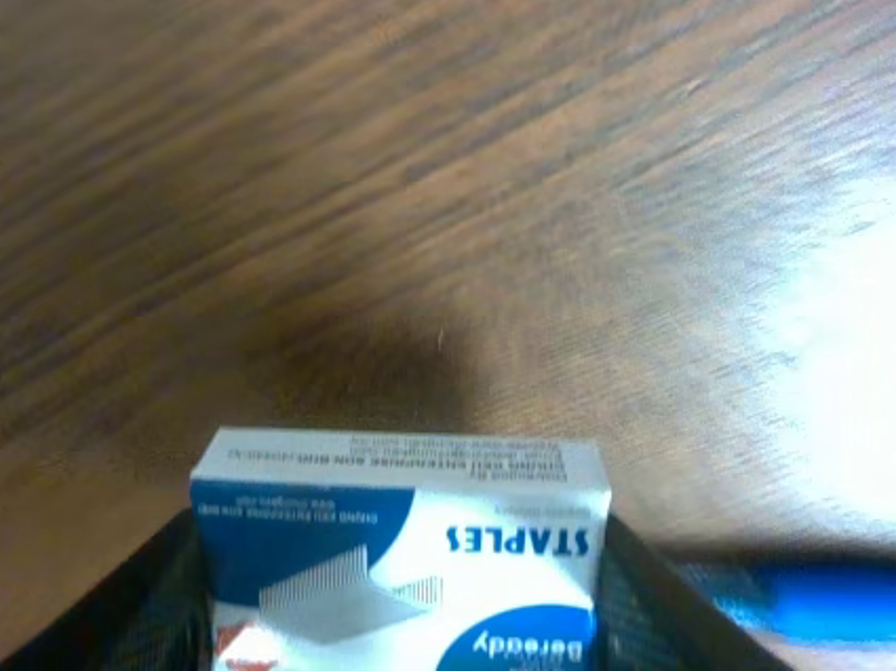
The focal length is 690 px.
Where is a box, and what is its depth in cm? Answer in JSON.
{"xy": [403, 545], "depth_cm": 8.1}
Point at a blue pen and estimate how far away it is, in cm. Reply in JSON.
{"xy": [816, 600], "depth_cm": 11.3}
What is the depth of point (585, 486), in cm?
8.1
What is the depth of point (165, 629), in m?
0.072
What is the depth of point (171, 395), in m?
0.111
